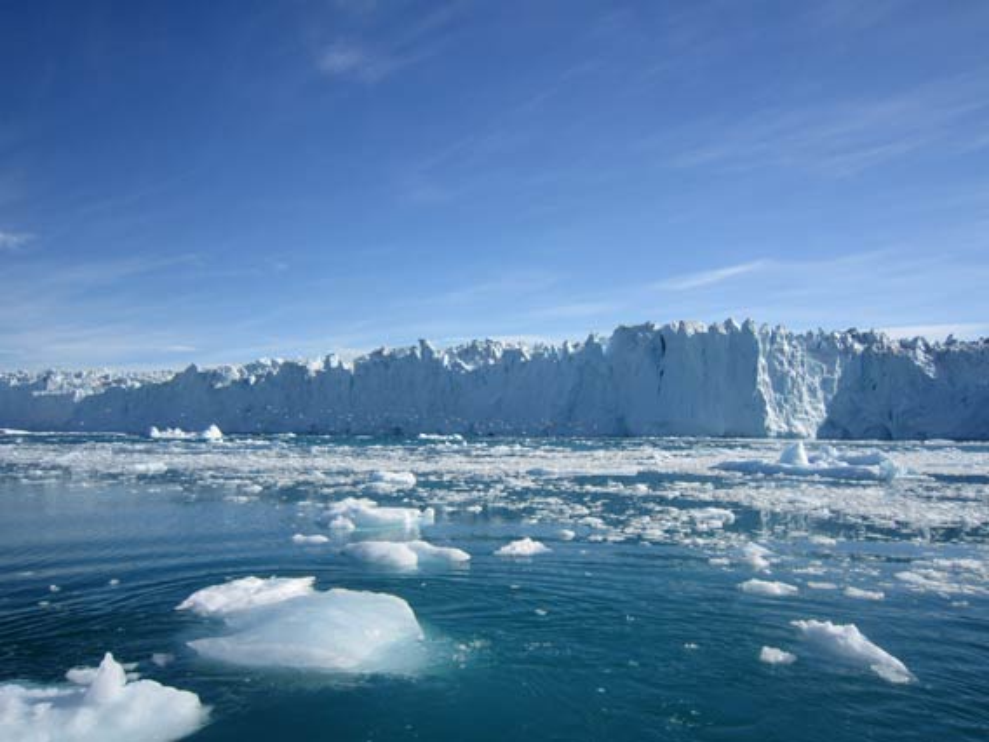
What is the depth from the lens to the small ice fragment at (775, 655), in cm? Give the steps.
Opposite edges: (759, 653), (796, 659)
Real size across the line of sight ≈ 29.6 cm
Apparent size = √((796 - 759)² + (659 - 653)²) = 37 px
Focal length ≈ 700 px
Distance from the camera = focal length × real size / apparent size = 700 × 29.6 / 37 = 560.0 cm
